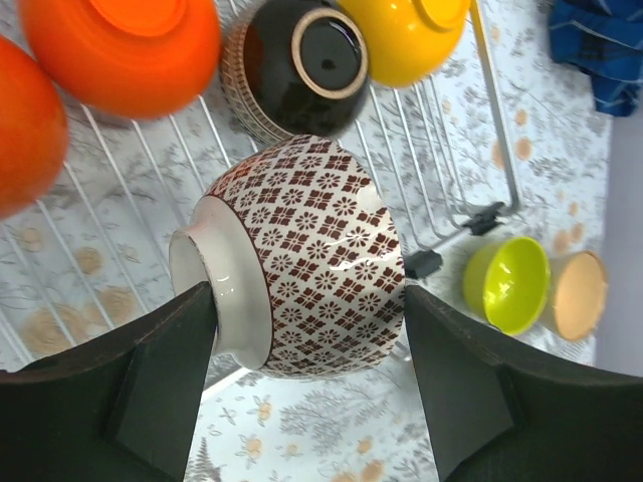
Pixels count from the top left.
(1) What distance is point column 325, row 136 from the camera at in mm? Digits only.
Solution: 277
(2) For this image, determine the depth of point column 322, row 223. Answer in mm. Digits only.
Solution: 129
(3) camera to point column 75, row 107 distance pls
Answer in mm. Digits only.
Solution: 272
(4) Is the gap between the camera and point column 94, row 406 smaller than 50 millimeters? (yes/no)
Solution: no
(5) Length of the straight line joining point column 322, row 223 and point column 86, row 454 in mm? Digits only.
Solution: 86
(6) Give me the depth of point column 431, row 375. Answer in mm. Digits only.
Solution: 114
